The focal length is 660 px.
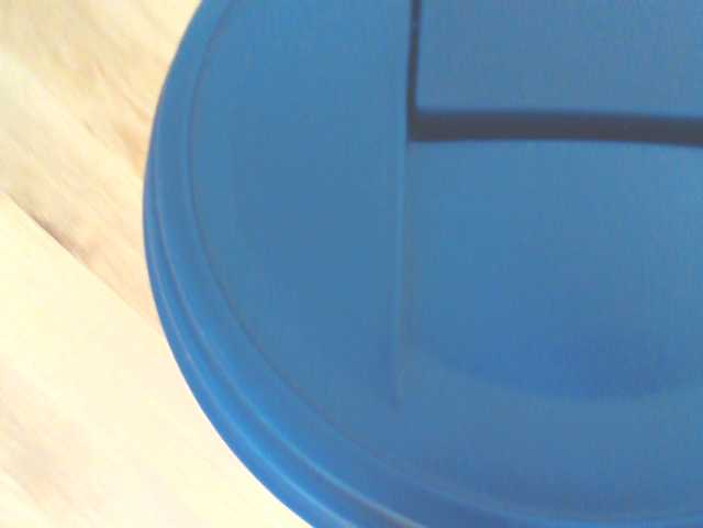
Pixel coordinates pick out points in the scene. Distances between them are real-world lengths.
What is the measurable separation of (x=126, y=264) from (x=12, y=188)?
6.4 cm

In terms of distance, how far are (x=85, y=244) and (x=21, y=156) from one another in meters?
0.05

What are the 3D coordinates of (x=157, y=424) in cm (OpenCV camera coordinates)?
(-10.1, 8.6, 34.6)

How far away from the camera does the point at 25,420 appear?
34.0cm

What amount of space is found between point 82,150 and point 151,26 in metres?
0.07

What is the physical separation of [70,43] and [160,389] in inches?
6.92

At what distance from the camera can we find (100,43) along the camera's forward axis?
32.4 cm

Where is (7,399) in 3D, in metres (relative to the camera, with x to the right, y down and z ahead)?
(-0.173, 0.071, 0.337)

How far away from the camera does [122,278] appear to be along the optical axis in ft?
1.10

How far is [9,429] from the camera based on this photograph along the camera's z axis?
0.34 metres

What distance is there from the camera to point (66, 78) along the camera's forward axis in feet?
1.06

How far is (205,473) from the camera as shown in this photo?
35.3 centimetres

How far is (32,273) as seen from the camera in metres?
0.33

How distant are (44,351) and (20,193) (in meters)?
0.08

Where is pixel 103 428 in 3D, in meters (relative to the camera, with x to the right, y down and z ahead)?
(-0.127, 0.087, 0.344)

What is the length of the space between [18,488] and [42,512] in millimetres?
17

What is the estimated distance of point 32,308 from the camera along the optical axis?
332mm

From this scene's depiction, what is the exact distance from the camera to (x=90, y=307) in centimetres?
33.4
